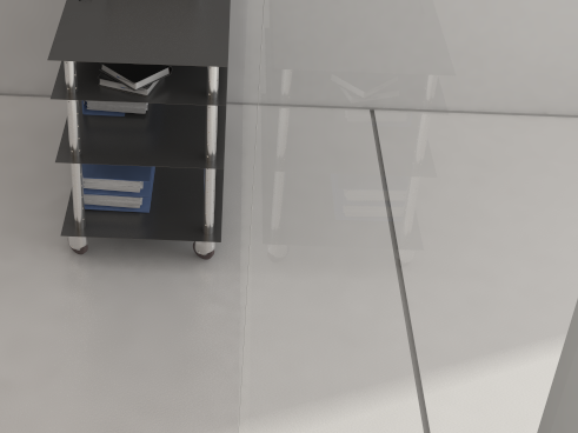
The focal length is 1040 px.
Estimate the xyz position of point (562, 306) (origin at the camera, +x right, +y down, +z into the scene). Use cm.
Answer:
(6, 2, 23)

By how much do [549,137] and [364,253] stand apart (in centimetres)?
30

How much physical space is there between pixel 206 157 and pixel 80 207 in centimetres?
50

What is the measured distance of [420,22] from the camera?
1.29 ft

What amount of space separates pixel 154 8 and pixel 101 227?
2.64ft

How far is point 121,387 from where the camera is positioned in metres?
3.32

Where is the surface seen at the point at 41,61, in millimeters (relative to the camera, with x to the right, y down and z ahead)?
(-1079, -673, 4463)

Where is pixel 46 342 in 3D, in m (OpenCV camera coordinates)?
(-0.80, 0.42, 3.44)

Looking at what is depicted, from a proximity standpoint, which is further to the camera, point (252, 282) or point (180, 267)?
point (180, 267)

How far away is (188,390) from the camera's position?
334cm

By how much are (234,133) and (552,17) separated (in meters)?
4.23

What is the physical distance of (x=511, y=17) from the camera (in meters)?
0.27

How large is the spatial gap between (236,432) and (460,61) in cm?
299

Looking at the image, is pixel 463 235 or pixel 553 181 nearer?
pixel 553 181

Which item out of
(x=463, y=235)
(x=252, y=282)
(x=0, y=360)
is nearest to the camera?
(x=463, y=235)

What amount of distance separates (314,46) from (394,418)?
0.49m

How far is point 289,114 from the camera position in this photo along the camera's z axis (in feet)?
3.93

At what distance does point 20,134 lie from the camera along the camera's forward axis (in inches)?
171

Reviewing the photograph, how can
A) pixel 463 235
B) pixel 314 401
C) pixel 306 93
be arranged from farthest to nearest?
pixel 306 93
pixel 314 401
pixel 463 235

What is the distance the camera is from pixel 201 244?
3.75m

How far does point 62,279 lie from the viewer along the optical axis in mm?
3678

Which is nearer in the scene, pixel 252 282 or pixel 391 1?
pixel 391 1

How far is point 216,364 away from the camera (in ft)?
11.2
